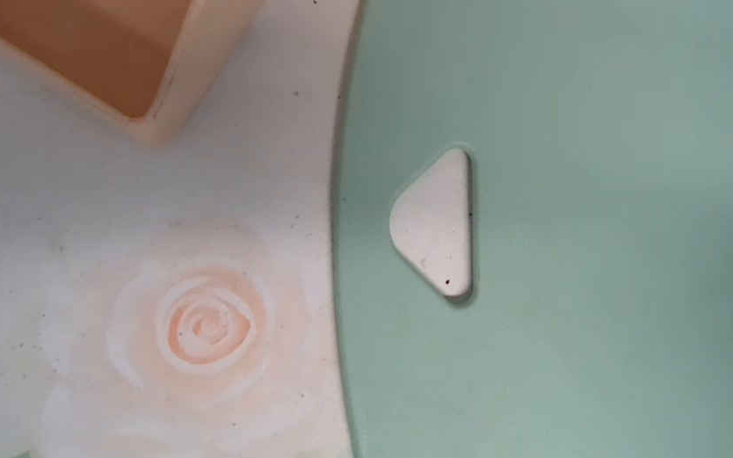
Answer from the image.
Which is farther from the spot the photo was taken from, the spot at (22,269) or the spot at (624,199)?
The more distant is the spot at (624,199).

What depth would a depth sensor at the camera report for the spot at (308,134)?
The spot at (308,134) sits about 8.9 inches away.

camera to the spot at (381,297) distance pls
Close to 9.2 inches.

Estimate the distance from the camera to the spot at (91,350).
Its depth is about 8.5 inches.

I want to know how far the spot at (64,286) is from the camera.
8.4 inches.

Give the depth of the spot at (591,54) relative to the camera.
Estimated at 9.7 inches.

